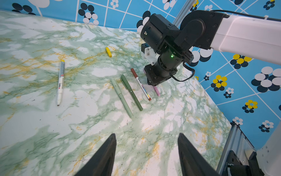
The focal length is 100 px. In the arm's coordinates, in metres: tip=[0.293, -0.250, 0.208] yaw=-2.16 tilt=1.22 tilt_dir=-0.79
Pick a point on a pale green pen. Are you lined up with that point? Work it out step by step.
Pale green pen: at (121, 97)
Where the gripper would land if lowered vertically: (106, 158)
Error right in the image ~ 0.009 m
Error up in the image ~ 0.143 m
Image right, in the arm's axes = (cos(yaw), sin(yaw)) = (cos(-2.16), sin(-2.16)) = (-0.556, -0.831)
Image up, in the arm's axes = (-sin(yaw), cos(yaw)) = (0.831, -0.556)
Move = error right * image right + error up * image up = 0.009 * (-0.556, -0.831) + 0.143 * (0.831, -0.556) = (0.114, -0.087) m
Target = tip + move = (0.293, -0.250) + (0.114, -0.087) = (0.407, -0.337) m
Distance to move = sqrt(0.114**2 + (-0.087)**2) = 0.143 m
Lined up (within 0.02 m)? 0.143 >= 0.02, so no
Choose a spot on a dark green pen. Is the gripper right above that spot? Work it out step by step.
Dark green pen: at (131, 92)
Where the gripper would land if lowered vertically: (106, 158)
Error right in the image ~ 0.039 m
Error up in the image ~ 0.172 m
Image right, in the arm's axes = (cos(yaw), sin(yaw)) = (cos(-2.16), sin(-2.16)) = (-0.556, -0.831)
Image up, in the arm's axes = (-sin(yaw), cos(yaw)) = (0.831, -0.556)
Move = error right * image right + error up * image up = 0.039 * (-0.556, -0.831) + 0.172 * (0.831, -0.556) = (0.121, -0.128) m
Target = tip + move = (0.293, -0.250) + (0.121, -0.128) = (0.414, -0.378) m
Distance to move = sqrt(0.121**2 + (-0.128)**2) = 0.176 m
Lined up (within 0.02 m)? 0.176 >= 0.02, so no
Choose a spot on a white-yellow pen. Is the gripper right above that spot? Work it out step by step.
White-yellow pen: at (60, 80)
Where the gripper would land if lowered vertically: (106, 158)
Error right in the image ~ -0.152 m
Error up in the image ~ 0.145 m
Image right, in the arm's axes = (cos(yaw), sin(yaw)) = (cos(-2.16), sin(-2.16)) = (-0.556, -0.831)
Image up, in the arm's axes = (-sin(yaw), cos(yaw)) = (0.831, -0.556)
Move = error right * image right + error up * image up = -0.152 * (-0.556, -0.831) + 0.145 * (0.831, -0.556) = (0.205, 0.046) m
Target = tip + move = (0.293, -0.250) + (0.205, 0.046) = (0.498, -0.204) m
Distance to move = sqrt(0.205**2 + 0.046**2) = 0.210 m
Lined up (within 0.02 m)? 0.210 >= 0.02, so no
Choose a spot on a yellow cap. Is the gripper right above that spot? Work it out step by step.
Yellow cap: at (108, 52)
Where the gripper would land if lowered vertically: (106, 158)
Error right in the image ~ -0.072 m, ignoring height (the point only appears right of the landing spot because of the viewpoint)
Error up in the image ~ 0.311 m
Image right, in the arm's axes = (cos(yaw), sin(yaw)) = (cos(-2.16), sin(-2.16)) = (-0.556, -0.831)
Image up, in the arm's axes = (-sin(yaw), cos(yaw)) = (0.831, -0.556)
Move = error right * image right + error up * image up = -0.072 * (-0.556, -0.831) + 0.311 * (0.831, -0.556) = (0.298, -0.113) m
Target = tip + move = (0.293, -0.250) + (0.298, -0.113) = (0.591, -0.363) m
Distance to move = sqrt(0.298**2 + (-0.113)**2) = 0.319 m
Lined up (within 0.02 m)? 0.319 >= 0.02, so no
